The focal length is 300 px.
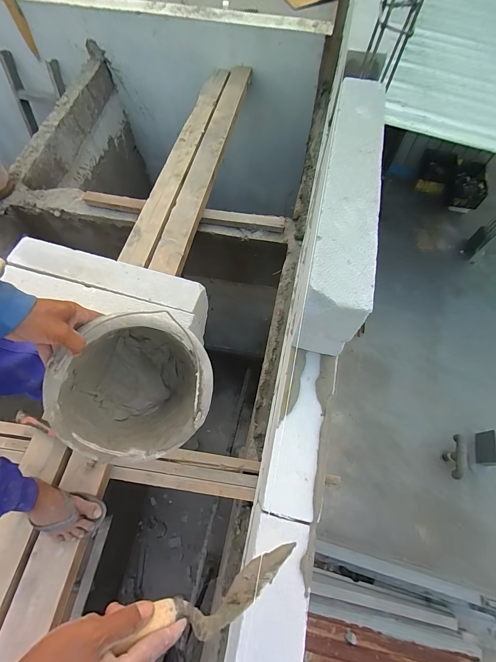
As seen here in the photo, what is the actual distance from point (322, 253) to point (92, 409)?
1.565 feet

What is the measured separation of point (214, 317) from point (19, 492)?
1.446 metres

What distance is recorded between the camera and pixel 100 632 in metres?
0.271

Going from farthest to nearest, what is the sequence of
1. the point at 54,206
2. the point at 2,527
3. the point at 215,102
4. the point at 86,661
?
the point at 215,102 → the point at 54,206 → the point at 2,527 → the point at 86,661

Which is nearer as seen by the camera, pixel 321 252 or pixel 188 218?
pixel 321 252

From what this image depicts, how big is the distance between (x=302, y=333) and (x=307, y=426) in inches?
6.81

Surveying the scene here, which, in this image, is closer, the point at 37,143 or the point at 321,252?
the point at 321,252

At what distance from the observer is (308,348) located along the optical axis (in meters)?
0.612

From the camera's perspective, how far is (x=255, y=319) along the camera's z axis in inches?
76.20

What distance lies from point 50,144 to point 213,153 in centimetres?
84.3

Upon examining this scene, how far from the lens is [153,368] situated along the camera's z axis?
2.040ft

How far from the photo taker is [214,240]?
1336 millimetres

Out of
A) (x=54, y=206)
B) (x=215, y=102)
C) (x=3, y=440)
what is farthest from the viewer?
(x=215, y=102)

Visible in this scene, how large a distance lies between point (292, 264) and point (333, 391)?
0.744 m

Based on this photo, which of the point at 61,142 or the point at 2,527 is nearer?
the point at 2,527

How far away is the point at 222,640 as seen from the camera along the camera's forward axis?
76.0 centimetres

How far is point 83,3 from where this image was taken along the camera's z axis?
61.68 inches

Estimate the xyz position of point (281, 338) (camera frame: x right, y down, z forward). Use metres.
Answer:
(0.121, 0.026, 1.099)

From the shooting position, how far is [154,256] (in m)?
1.158

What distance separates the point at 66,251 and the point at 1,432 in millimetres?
586

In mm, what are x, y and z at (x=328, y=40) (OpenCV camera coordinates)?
(393, -1409, 1476)

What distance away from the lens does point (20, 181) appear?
1.401 metres

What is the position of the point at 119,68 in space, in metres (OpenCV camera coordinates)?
(-0.734, -1.494, 1.731)
